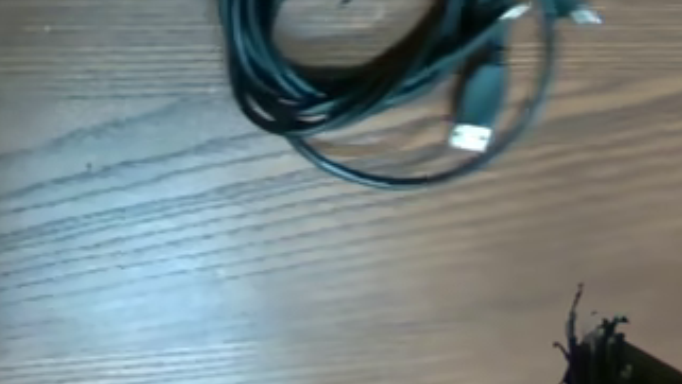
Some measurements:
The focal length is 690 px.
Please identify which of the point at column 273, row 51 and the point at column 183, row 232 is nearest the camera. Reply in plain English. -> The nearer one is the point at column 273, row 51.
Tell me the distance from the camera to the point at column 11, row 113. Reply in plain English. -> 23.8 centimetres or so.
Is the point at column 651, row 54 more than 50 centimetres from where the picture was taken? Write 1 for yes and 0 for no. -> 0
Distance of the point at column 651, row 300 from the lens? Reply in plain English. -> About 36.6 centimetres from the camera.
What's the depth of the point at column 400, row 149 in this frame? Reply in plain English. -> Approximately 28.6 centimetres.
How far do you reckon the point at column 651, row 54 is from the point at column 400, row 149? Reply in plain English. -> Close to 11.0 centimetres.
